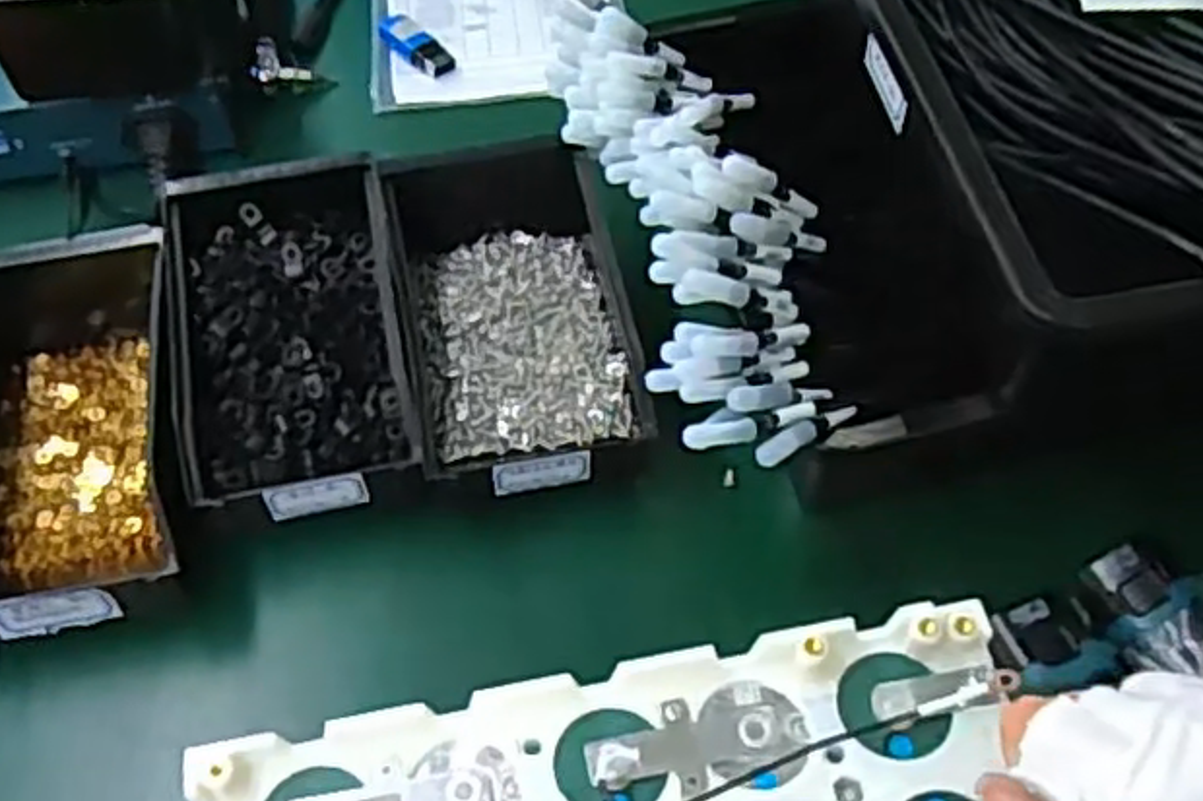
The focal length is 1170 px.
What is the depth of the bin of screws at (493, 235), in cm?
57.2
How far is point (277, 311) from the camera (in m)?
0.529
